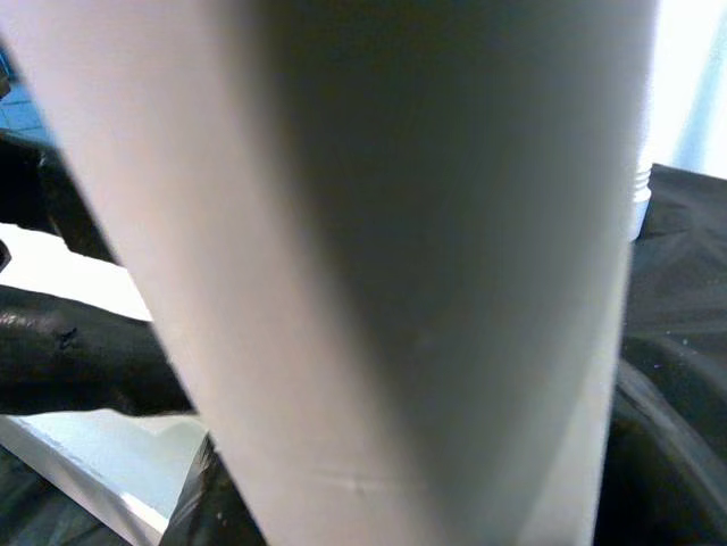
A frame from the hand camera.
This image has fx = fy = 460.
From where this photo was taken, how far away is the surface at column 502, row 387? Answer: about 5.1 centimetres
From where this photo was taken, how far away is the surface at column 399, row 333? Answer: about 4.6 centimetres
From where this photo was taken, how far away is the surface at column 426, row 465? Answer: about 5.4 centimetres
From where this photo was taken, how far away is the surface at column 487, row 504? Answer: about 5.7 centimetres
From where this photo was taken, how far away is the surface at column 659, row 425? Answer: about 6.2 centimetres
From where this photo was taken, how far away is the surface at column 61, row 337? Answer: about 6.9 centimetres
Estimate the camera's range to the surface at column 525, row 59. Answer: about 4.1 centimetres
